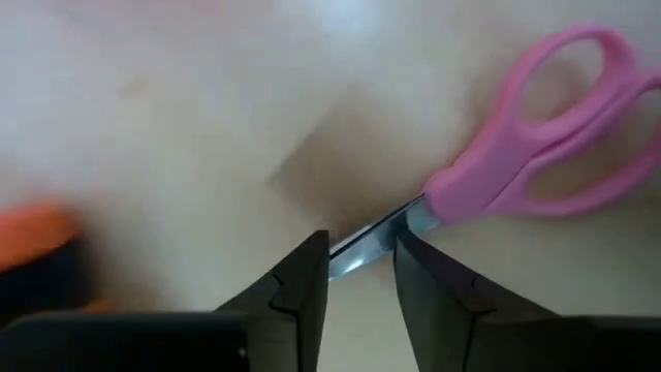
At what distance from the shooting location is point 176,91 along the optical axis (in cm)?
9.3

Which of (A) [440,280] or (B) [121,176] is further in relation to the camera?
(B) [121,176]

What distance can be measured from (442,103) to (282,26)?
49 millimetres

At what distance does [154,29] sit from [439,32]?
77 mm

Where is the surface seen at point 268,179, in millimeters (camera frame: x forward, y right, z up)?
(99, -18, 2)

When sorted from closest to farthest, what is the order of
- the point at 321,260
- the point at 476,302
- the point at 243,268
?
the point at 476,302 < the point at 321,260 < the point at 243,268

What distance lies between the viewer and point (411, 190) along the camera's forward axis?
3.98 inches

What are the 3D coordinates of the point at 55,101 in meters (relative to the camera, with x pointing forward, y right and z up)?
(0.093, -0.077, 0.024)

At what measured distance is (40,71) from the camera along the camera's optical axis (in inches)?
3.59

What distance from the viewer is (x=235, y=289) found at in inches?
4.21

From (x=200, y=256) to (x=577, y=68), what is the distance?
0.400 ft

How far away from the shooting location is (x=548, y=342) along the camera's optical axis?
40 mm

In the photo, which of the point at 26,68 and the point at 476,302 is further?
the point at 26,68

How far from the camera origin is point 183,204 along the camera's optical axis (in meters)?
0.100

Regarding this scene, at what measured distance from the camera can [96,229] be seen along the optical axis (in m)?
0.101

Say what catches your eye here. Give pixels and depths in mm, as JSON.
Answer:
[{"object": "pink scissors", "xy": [537, 134], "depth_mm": 93}]

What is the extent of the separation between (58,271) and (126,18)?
0.238ft

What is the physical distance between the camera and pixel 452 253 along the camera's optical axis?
104 mm
